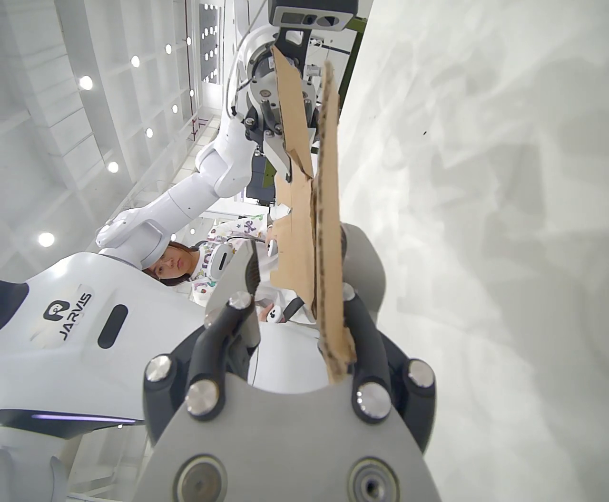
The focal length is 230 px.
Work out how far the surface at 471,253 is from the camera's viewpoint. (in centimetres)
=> 19.1cm
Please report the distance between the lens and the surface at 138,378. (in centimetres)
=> 32.8cm
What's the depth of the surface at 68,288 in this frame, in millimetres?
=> 325mm
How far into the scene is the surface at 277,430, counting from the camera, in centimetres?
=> 5.0cm
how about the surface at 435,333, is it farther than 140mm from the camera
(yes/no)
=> yes
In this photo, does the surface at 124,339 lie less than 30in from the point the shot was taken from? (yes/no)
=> yes
